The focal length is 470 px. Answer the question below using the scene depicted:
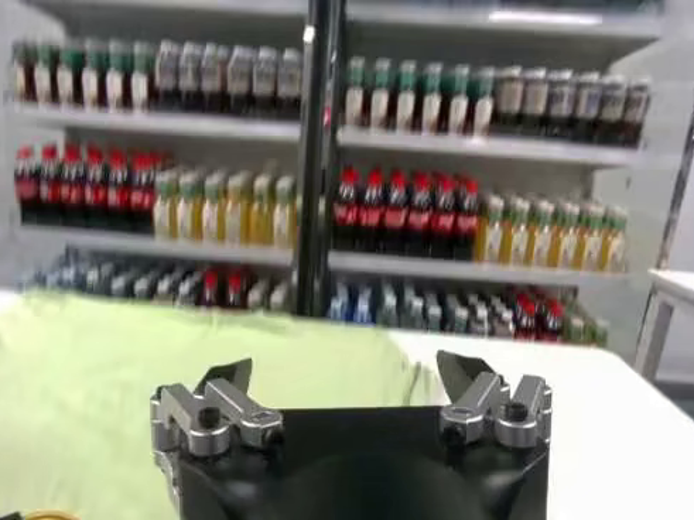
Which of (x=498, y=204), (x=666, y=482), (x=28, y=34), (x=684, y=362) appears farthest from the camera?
(x=684, y=362)

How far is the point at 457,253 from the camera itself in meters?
1.202

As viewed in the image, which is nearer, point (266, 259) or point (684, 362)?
point (266, 259)

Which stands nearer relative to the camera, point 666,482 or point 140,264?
point 666,482

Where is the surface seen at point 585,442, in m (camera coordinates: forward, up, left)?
(0.343, -0.134, -0.175)

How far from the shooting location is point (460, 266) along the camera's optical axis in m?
1.141

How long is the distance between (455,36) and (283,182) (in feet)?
1.967

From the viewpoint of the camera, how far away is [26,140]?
151.2 cm

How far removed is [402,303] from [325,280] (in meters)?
0.213

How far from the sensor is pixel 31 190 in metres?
1.258

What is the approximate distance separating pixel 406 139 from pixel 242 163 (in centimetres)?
50.0

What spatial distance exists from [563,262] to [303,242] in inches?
26.62

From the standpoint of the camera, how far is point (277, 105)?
131.8 cm

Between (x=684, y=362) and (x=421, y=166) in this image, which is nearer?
(x=421, y=166)

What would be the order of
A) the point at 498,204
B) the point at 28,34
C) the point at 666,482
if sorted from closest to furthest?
the point at 666,482 < the point at 498,204 < the point at 28,34

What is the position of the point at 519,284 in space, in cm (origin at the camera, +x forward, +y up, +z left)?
(134.4, -7.1, -49.0)

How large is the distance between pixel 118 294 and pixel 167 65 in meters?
0.638

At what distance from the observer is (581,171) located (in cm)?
135.4

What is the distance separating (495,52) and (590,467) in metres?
1.240

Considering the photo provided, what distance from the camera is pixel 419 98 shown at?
1.242 metres

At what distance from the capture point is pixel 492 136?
4.299 feet

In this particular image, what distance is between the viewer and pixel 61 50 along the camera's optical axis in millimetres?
1201

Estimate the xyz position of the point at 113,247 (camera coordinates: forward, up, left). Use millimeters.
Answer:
(1229, 32, 622)
